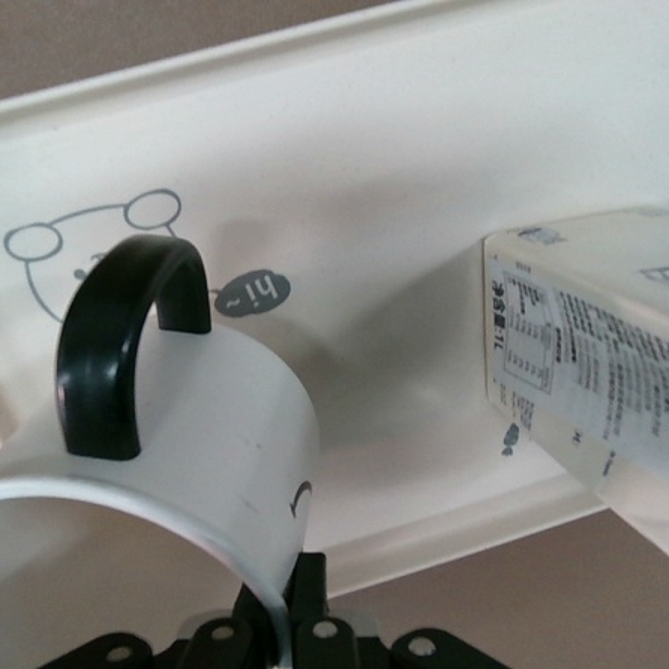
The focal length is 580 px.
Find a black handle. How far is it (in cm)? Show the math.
Position in the image: (149, 269)
Opposite edges: (66, 445), (184, 240)
Apparent size = sqrt((184 - 66)**2 + (445 - 240)**2) = 237 px
Physical size ~ 5.0 cm
Distance = focal length * physical size / apparent size = 580 * 5.0 / 237 = 12.2 cm
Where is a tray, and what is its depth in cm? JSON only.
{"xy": [336, 158], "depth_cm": 20.0}
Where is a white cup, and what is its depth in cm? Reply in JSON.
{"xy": [62, 548], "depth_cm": 17.5}
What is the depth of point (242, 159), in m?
0.20
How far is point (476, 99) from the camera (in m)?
0.20
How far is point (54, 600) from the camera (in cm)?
16.7
